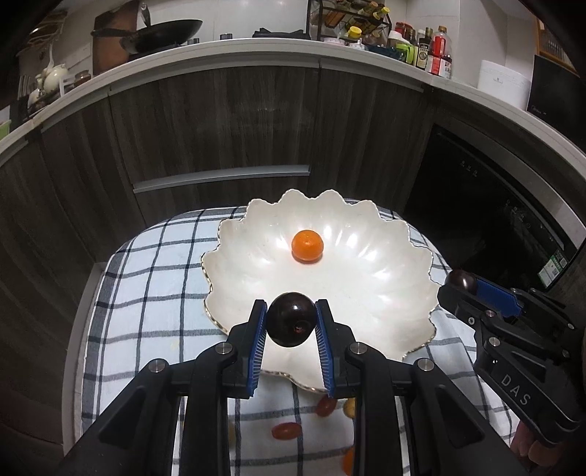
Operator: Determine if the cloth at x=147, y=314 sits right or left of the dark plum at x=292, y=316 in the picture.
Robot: left
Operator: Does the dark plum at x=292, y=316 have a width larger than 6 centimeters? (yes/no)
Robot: No
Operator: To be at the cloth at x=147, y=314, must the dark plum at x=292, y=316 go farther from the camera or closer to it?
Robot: farther
